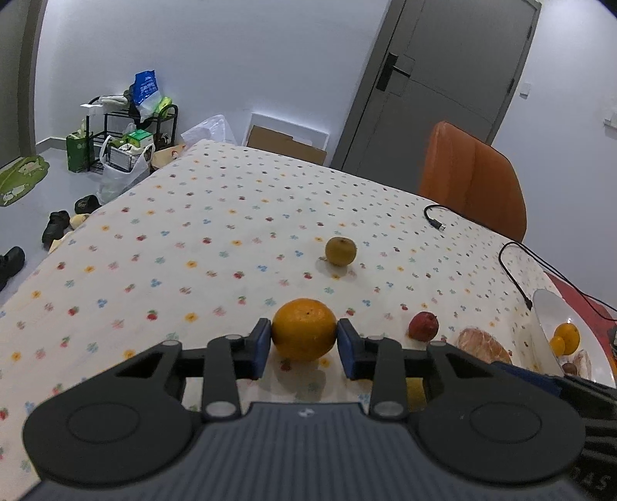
Relative to the camera, is the large orange located at (304, 330) nearer than the orange chair located at (474, 181)?
A) No
B) Yes
B
Relative to the camera, is the surface at (309, 349) nearer than the surface at (435, 196)?
A) Yes
B) No
A
Relative to the camera, is the surface at (118, 142) nearer than the surface at (439, 206)?
A) No
B) Yes
A
Relative to the camera, is the surface at (400, 290) nearer than the surface at (420, 260)?
A) Yes
B) No
A
So how far away from us is the surface at (96, 112) in this picture?
A) 123.6 centimetres
B) 21.0 centimetres
C) 68.5 centimetres
D) 38.0 centimetres
A
